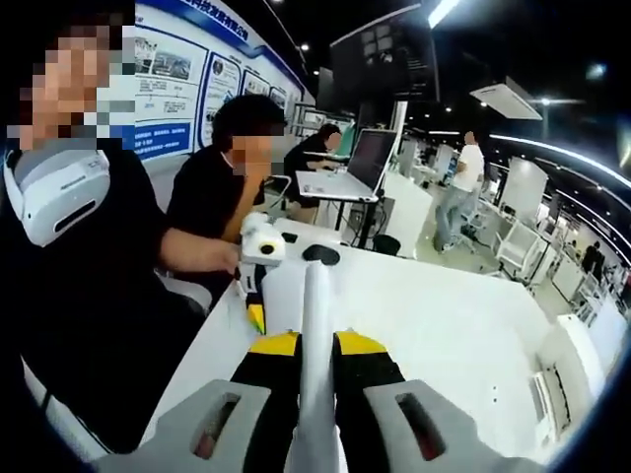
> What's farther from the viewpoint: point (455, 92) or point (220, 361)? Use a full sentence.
Comparing how far point (455, 92) and point (220, 361) are from the camera, the farther is point (455, 92).
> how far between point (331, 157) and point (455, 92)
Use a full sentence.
The distance from point (331, 157) to point (455, 92) is 134.5 inches.
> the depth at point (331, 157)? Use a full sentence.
Seen from the camera, point (331, 157) lies at a depth of 57.7 inches.
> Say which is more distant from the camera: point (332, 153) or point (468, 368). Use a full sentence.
Given point (332, 153) and point (468, 368), the farther one from the lens is point (332, 153).
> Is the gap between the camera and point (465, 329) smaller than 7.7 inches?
no
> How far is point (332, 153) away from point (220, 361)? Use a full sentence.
The segment joining point (332, 153) and point (220, 361) has a length of 59.8 inches.
